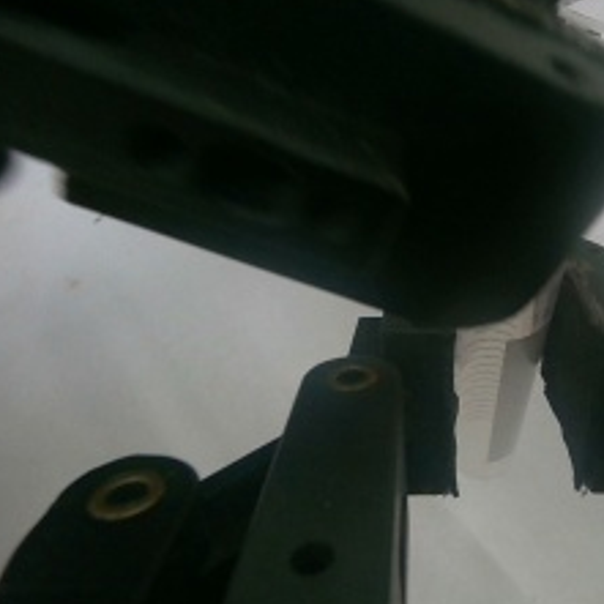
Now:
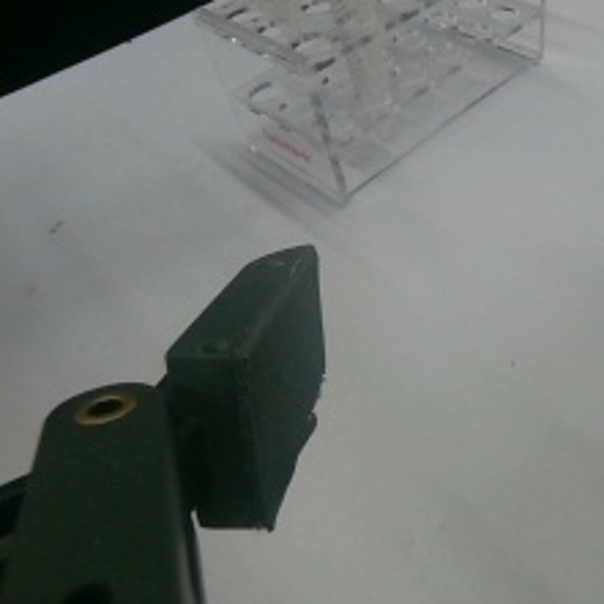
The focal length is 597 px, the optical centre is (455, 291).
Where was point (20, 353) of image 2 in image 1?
[59, 355]
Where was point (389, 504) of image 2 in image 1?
[473, 569]
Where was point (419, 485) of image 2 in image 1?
[506, 549]
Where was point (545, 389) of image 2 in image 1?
out of view
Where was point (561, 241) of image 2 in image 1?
out of view
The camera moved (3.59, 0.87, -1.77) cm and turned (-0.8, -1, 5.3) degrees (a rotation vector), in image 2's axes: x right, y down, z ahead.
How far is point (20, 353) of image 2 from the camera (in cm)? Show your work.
Match in image 1: (59, 355)
Lens distortion: small
Without the rotation = (59, 355) rotated by (0.8, 1, -5.3) degrees = (82, 381)
Shift in x = 82 - 20 = 62 px
Pixels from centre = 82 - 455 = -373 px
Depth = (focal length · move right - pixels from centre · move ahead) / shift = (597 · 3.59 - (-373) · (-1.77)) / 62 = (2143.23 - 660.21) / 62 = 1483.02 / 62 = 23.9 cm
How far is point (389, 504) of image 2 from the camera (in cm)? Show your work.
Match in image 1: (473, 569)
Lens distortion: small
Without the rotation = (473, 569) rotated by (0.8, 1, -5.3) degrees = (508, 556)
Shift in x = 508 - 389 = 119 px
Pixels from centre = 508 - 455 = 53 px
Depth = (focal length · move right - pixels from centre · move ahead) / shift = (597 · 3.59 - 53 · (-1.77)) / 119 = (2143.23 - (-93.81)) / 119 = 2237.04 / 119 = 18.8 cm
